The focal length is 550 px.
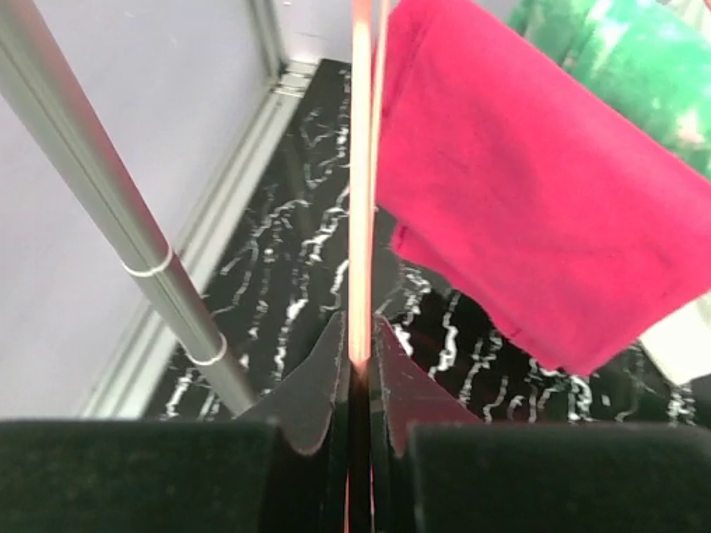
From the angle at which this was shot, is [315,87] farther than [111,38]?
Yes

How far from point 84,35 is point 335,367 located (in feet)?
1.65

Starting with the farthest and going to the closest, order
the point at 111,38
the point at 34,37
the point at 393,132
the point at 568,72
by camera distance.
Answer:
1. the point at 111,38
2. the point at 393,132
3. the point at 568,72
4. the point at 34,37

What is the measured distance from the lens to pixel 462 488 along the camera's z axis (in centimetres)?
3.2

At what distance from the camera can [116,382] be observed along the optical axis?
2.014 feet

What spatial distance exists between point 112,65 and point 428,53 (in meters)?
0.34

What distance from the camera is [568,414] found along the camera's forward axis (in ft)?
1.80

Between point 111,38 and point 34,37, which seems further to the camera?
point 111,38

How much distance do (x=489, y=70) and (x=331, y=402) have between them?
28.4cm

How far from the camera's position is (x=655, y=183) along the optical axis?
0.27m

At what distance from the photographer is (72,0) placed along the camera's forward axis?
46.2cm

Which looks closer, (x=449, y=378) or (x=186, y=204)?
(x=449, y=378)

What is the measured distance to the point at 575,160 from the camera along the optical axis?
29.8 centimetres

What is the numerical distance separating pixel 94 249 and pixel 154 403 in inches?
6.78

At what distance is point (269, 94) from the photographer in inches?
32.21

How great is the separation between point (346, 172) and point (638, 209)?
18.71 inches

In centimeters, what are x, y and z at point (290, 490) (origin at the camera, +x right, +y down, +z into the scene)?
(-0.5, 1.7, 4.2)

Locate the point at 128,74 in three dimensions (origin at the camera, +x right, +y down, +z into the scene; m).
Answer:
(-0.229, -0.193, 0.552)

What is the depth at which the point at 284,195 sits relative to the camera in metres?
0.70

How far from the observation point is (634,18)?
0.33m

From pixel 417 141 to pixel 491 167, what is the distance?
0.224ft

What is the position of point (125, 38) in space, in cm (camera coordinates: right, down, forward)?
(-22.5, -22.3, 53.4)

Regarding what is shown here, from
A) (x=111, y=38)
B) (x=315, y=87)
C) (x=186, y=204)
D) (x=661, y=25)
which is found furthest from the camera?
(x=315, y=87)
